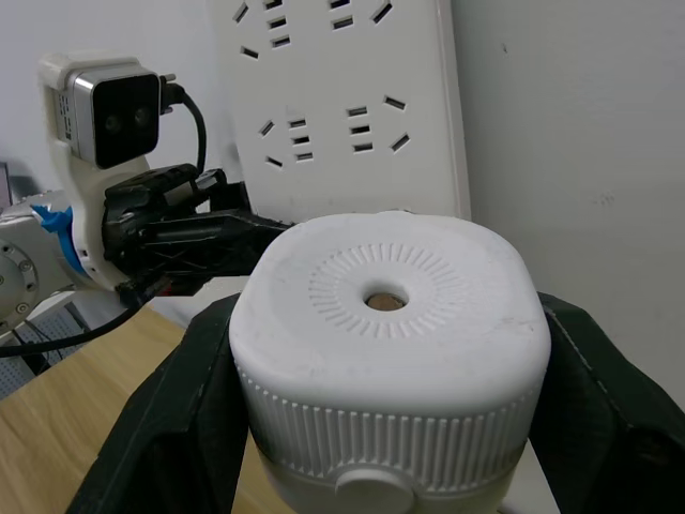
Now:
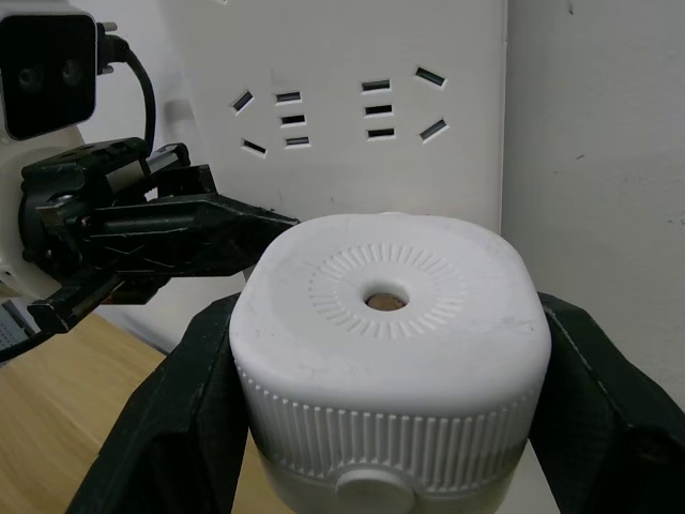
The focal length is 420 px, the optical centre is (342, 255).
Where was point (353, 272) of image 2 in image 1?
moved
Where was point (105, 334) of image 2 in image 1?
[156, 330]
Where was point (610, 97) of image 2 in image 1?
[544, 132]
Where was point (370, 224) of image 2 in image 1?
moved
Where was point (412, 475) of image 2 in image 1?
on the gripper
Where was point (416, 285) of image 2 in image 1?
moved
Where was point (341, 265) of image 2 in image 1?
moved
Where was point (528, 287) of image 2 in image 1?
on the gripper
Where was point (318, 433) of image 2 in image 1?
on the gripper
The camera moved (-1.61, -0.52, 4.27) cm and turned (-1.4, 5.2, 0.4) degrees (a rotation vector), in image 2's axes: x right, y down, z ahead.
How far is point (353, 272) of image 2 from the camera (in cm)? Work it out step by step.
Same point in image 1: it moved, so can't triangulate
Depth by eye ≈ 8.5 cm
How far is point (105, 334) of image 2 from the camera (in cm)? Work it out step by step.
Same point in image 1: (156, 330)
Lens distortion: small
Without the rotation = (156, 330) rotated by (1.4, -5.2, -0.4) degrees = (110, 324)
Shift in y = 324 - 334 = -10 px
Pixels from centre = 324 - 255 = 69 px
Depth = (focal length * move down - pixels from centre * move ahead) / shift = (420 * (-0.52) - 69 * 4.27) / (-10) = (-218.4 - 294.63) / (-10) = -513.03 / (-10) = 51.3 cm
